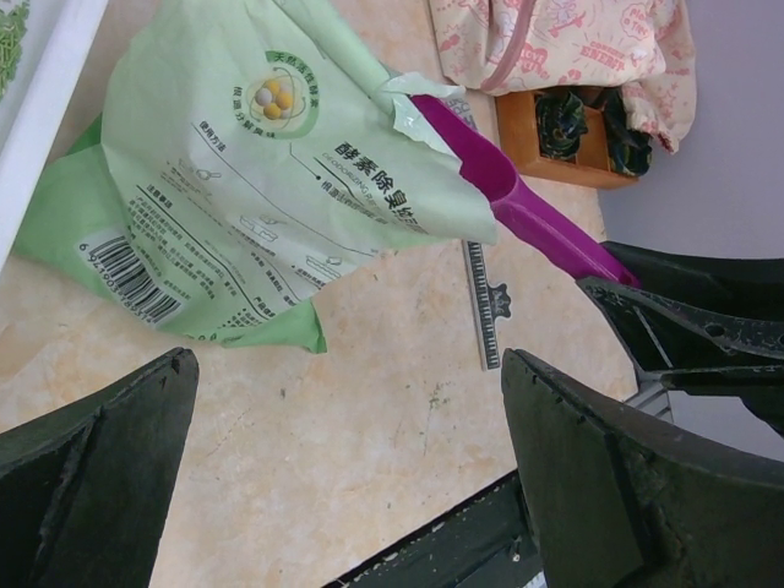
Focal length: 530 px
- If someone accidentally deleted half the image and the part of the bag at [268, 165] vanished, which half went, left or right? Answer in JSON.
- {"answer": "left"}
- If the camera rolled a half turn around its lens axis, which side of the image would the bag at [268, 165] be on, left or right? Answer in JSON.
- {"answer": "right"}
